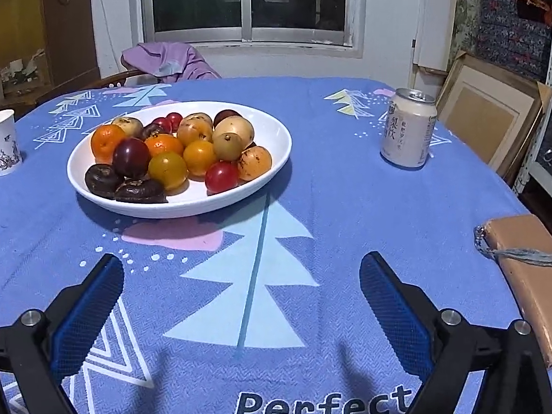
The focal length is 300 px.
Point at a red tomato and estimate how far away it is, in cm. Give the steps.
Location: (221, 177)
Opposite edges: (204, 181), (237, 171)
Size in pixels = √((237 - 204)² + (181 - 171)²) = 34 px
True size ≈ 3.2 cm
Distance from the camera = focal length · true size / size in pixels = 300 · 3.2 / 34 = 28.2 cm
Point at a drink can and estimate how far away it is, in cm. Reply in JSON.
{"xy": [410, 123], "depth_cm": 30.3}
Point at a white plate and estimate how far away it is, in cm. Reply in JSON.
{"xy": [271, 134], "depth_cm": 35.9}
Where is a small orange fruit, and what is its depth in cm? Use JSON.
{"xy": [162, 142], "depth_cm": 30.4}
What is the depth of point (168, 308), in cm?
18.4
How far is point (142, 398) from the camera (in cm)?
12.5
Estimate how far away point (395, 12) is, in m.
1.169
